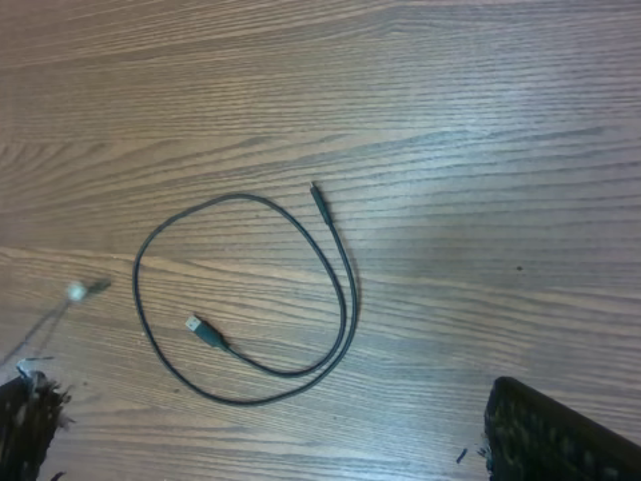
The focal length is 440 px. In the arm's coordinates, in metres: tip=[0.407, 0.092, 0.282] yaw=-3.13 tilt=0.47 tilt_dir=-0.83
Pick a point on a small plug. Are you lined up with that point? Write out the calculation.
Small plug: at (203, 329)
Where the gripper would land: (391, 253)
Offset right in the image: about -0.178 m
Offset up in the image: about -0.083 m
Image right, in the arm's axes = (cos(yaw), sin(yaw)) = (cos(-3.13), sin(-3.13)) = (-1.000, -0.012)
Image up, in the arm's axes = (-sin(yaw), cos(yaw)) = (0.012, -1.000)
Move = offset right * image right + offset up * image up = -0.178 * (-1.000, -0.012) + (-0.083) * (0.012, -1.000) = (0.177, 0.085) m
New position = tip + move = (0.407, 0.092) + (0.177, 0.085) = (0.584, 0.177) m
Distance to move = sqrt(0.177^2 + 0.085^2) = 0.196 m
Lined up (within 0.02 m)? 0.196 >= 0.02, so no
